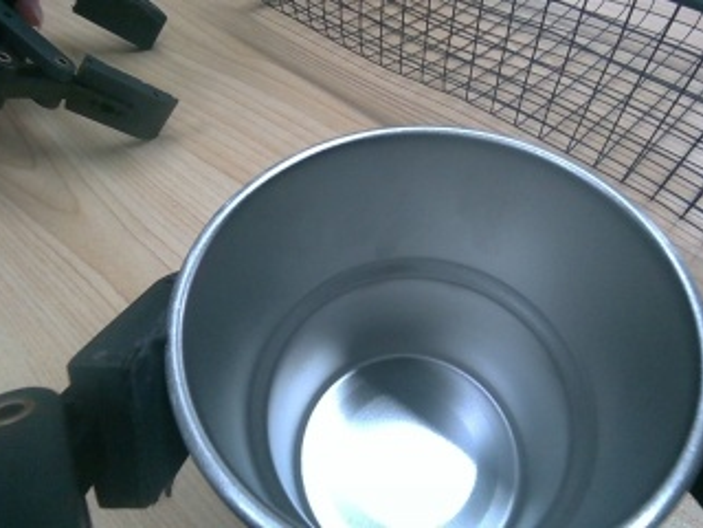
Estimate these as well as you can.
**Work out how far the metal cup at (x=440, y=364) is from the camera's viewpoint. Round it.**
13 cm

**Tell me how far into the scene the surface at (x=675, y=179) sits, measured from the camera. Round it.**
20 cm

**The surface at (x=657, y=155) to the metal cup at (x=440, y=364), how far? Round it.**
16 cm

